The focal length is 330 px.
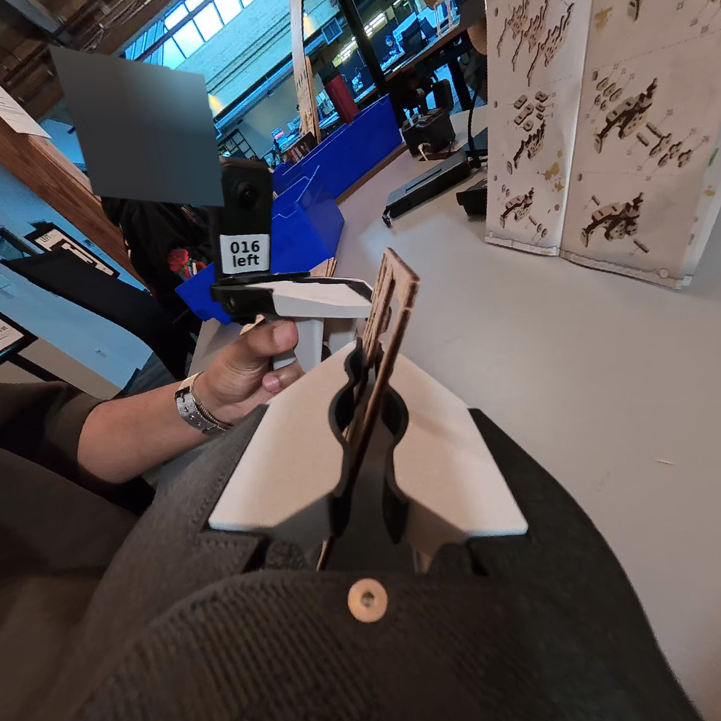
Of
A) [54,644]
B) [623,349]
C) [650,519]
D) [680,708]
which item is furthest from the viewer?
[54,644]

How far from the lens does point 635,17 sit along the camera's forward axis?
6.36 inches

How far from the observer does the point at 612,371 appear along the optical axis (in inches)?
6.65

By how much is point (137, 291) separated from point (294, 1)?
112.6cm

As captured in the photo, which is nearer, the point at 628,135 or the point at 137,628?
the point at 137,628

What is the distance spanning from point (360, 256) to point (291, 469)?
45.9cm

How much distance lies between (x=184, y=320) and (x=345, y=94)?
853 millimetres

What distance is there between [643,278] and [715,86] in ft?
0.29

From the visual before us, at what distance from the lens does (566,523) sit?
6.2 centimetres

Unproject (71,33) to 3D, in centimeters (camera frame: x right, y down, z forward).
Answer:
(-364.0, -411.0, 443.9)

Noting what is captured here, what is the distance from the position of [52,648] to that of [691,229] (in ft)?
1.50

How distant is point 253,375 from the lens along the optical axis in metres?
0.26

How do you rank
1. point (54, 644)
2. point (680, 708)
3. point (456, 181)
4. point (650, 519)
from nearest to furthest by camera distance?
point (680, 708), point (650, 519), point (54, 644), point (456, 181)

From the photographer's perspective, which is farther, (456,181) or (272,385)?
(456,181)

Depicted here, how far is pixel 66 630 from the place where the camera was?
23.5 centimetres

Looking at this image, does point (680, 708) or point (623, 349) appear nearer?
point (680, 708)

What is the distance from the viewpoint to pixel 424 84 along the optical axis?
280.1cm

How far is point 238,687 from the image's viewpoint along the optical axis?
41 millimetres

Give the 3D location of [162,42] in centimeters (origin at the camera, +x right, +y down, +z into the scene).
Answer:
(-288.1, -461.2, 507.7)

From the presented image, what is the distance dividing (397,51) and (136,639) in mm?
6113

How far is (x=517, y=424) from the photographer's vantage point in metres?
0.18

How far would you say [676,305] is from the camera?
173 millimetres

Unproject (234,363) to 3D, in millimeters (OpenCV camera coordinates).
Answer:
(-95, 3, 253)
